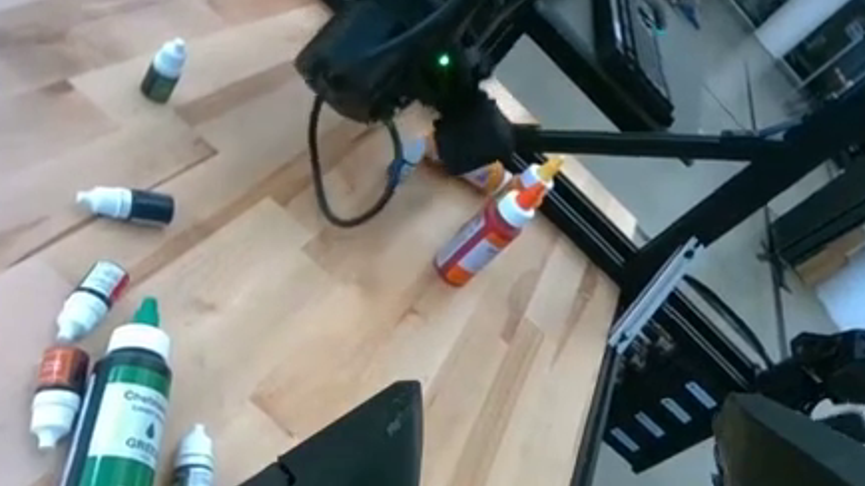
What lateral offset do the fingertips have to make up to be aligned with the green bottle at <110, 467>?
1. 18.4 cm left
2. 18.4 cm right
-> 1.
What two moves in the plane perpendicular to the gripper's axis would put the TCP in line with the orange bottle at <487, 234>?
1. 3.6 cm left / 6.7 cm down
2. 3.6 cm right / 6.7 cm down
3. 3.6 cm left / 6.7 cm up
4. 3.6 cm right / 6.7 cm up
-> 1.
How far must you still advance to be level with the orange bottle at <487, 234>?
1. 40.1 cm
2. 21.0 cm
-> 1.
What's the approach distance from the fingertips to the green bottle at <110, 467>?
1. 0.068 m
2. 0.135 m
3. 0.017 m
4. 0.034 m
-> 2.
